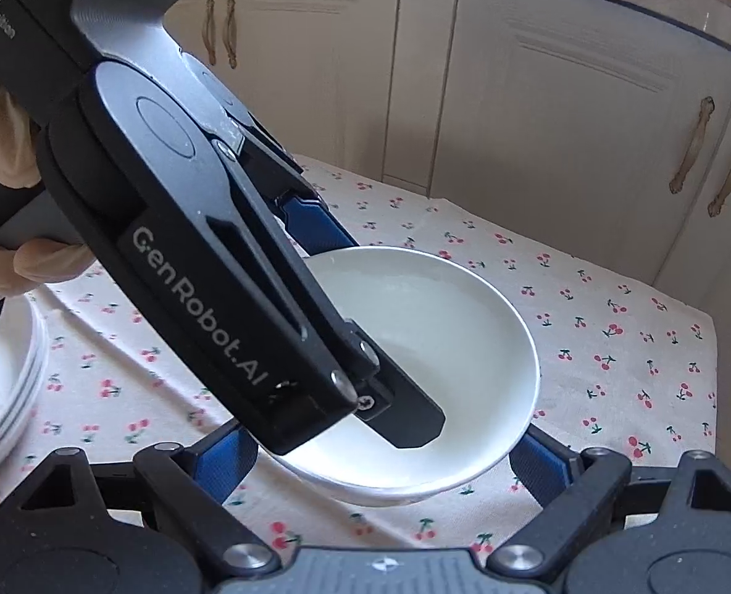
The spot at column 407, row 533 or the spot at column 339, row 187: which one is farther away from the camera?
The spot at column 339, row 187 is further away.
What is the direct line distance between the spot at column 391, row 3 and the spot at column 120, row 192 in centimeters?
Roughly 63.7 centimeters in a straight line.
camera to the spot at column 723, row 97 distance pls
Measure in centimeters.
Maybe 38.5 centimeters.
distance from the spot at column 723, row 97 to the spot at column 407, row 533 in centimeters?
It's about 57.0 centimeters.
Let me know the depth of the spot at column 111, row 125. Measure in centimeters.
About 6.1 centimeters from the camera.
